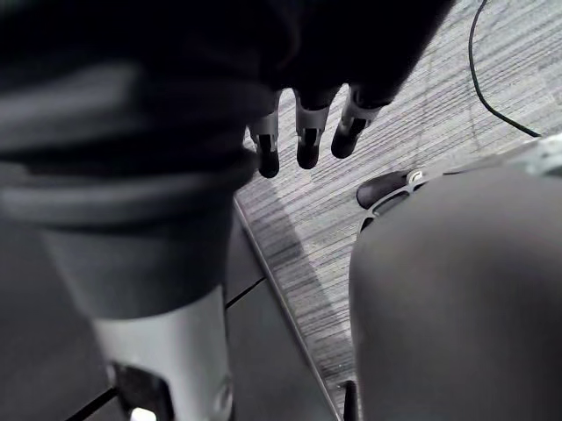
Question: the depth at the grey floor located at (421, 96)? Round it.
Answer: It's about 21 in away.

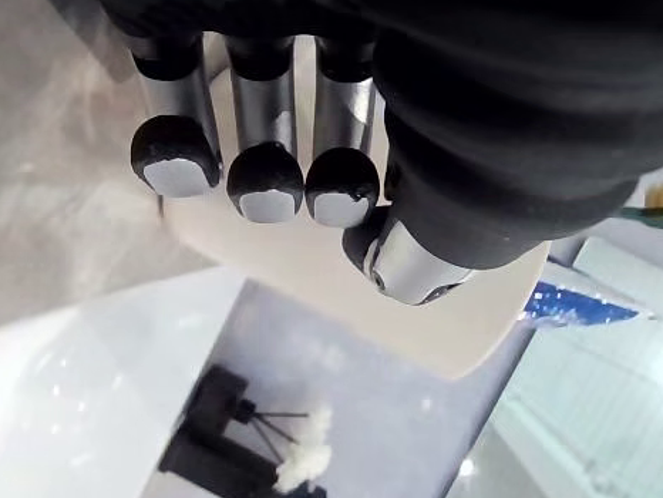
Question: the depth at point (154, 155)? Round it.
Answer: It's about 4 in away.

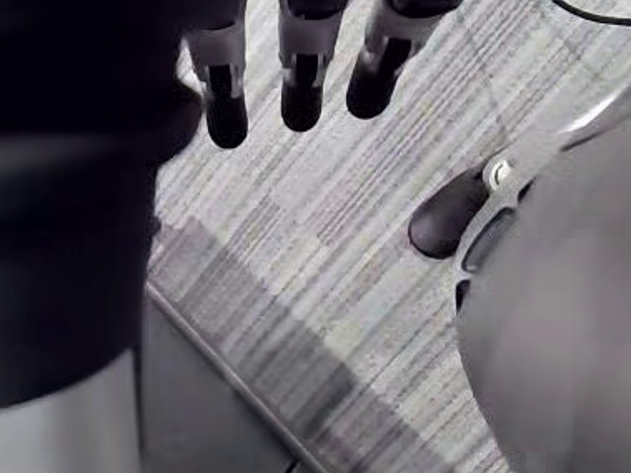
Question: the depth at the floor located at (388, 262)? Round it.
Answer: It's about 24 in away.

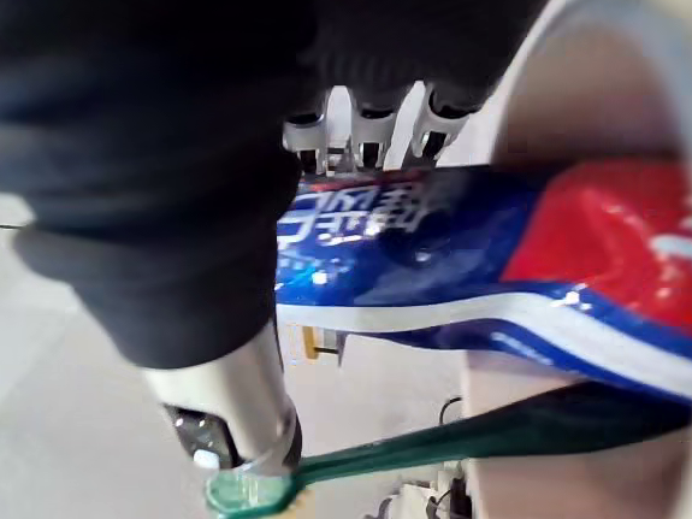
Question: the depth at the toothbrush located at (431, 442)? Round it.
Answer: It's about 4 in away.

